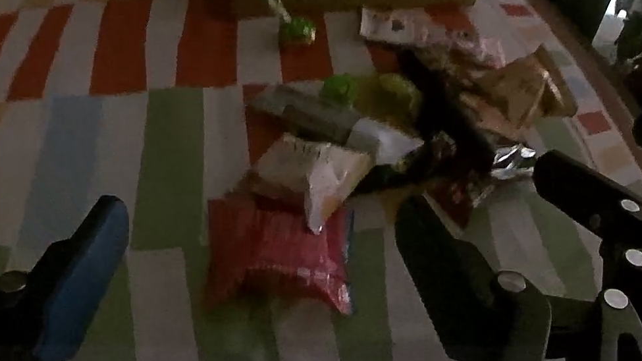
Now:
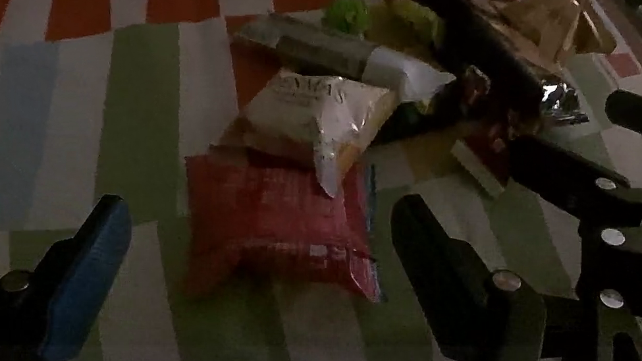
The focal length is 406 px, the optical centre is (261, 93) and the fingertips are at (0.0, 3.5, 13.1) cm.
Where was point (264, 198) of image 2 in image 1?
[265, 233]
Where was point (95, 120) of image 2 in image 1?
[134, 166]
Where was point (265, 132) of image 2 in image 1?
[269, 183]
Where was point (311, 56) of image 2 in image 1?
[308, 124]
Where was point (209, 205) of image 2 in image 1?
[224, 238]
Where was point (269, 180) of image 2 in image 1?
[269, 220]
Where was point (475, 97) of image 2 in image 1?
[439, 159]
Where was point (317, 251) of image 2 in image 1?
[302, 273]
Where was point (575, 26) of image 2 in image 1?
[541, 94]
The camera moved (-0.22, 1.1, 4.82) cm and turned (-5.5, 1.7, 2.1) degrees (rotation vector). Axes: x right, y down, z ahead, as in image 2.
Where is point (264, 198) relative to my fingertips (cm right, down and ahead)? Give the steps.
Same point in image 1: (265, 233)
Lens distortion: small
With the camera's turn undone = (265, 233) rotated by (5.5, -1.7, -2.1) degrees = (257, 191)
Shift in x = 257 - 264 = -7 px, too small to triangulate
Depth by eye ≈ 13.1 cm
Right of the camera = (x - centre x) * depth / focal length = (264 - 261) * 13.1 / 406 = 0.1 cm
Down from the camera = (y - centre y) * depth / focal length = (198 - 93) * 13.1 / 406 = 3.4 cm
Offset = (right, down, depth) - fingertips = (0.1, 3.4, 13.1) - (0.0, 3.5, 13.1) = (0.1, -0.1, 0.0) cm
Between the fingers? yes
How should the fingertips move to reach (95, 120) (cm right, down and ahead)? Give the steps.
Same point in image 1: (134, 166)
Lens distortion: too large to triangulate
Depth by eye ≈ 17.9 cm
Right of the camera ≈ -7.8 cm
Down from the camera ≈ 1.3 cm
Offset = (right, down, depth) - fingertips = (-7.8, 1.3, 17.9) - (0.0, 3.5, 13.1) = (-7.8, -2.2, 4.8) cm
Between the fingers? no
